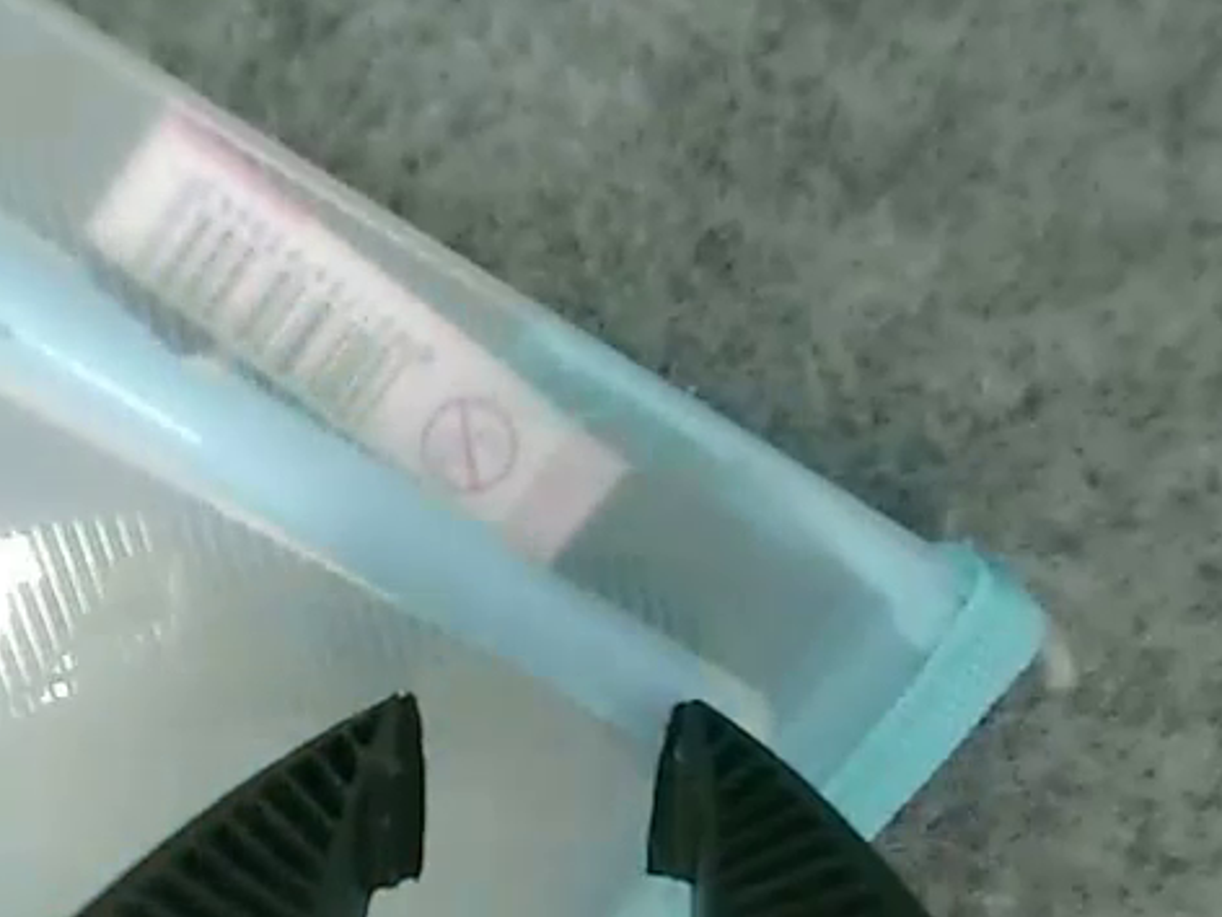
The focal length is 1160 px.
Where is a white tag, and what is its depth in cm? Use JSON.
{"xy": [195, 221], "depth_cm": 12.0}
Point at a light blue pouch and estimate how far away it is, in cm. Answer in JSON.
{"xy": [104, 459], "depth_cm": 12.5}
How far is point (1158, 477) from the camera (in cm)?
12.8
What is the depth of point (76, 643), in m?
0.131
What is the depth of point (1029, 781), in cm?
13.6
